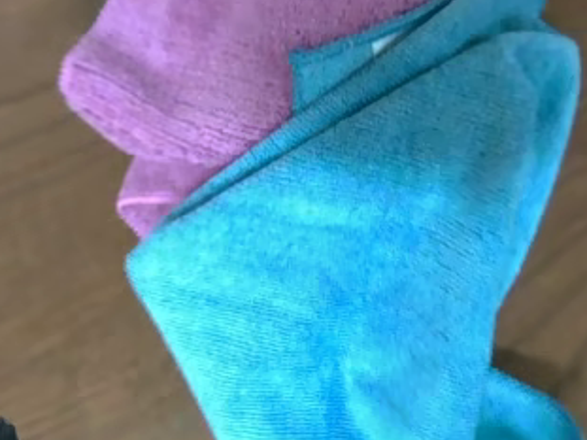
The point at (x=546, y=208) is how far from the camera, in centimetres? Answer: Roughly 26.2 centimetres
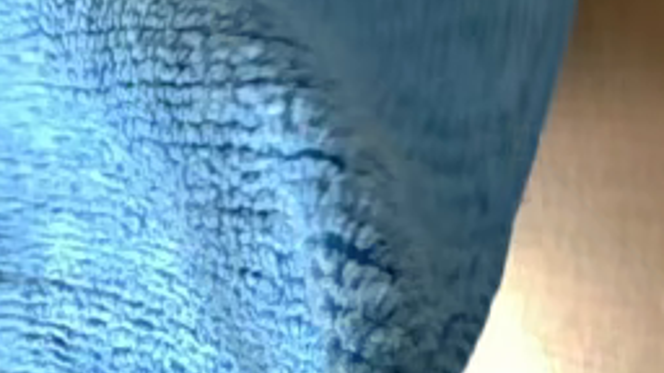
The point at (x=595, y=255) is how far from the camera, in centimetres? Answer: Roughly 18.4 centimetres
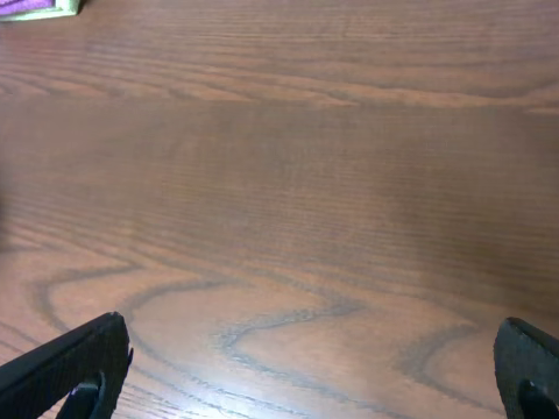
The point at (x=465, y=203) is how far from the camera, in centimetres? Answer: Roughly 28.2 centimetres
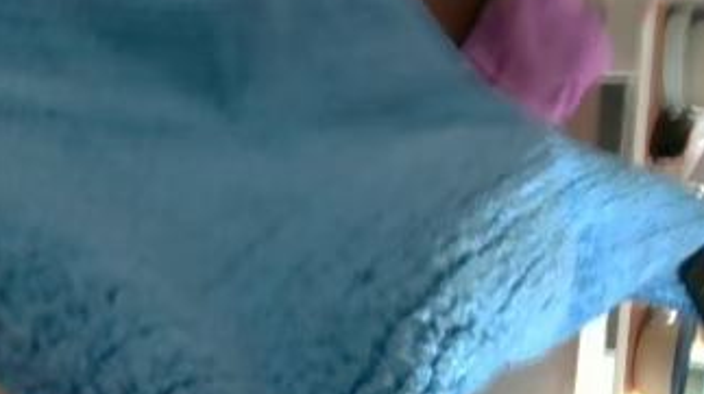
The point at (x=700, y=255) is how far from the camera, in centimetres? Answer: Roughly 27.2 centimetres
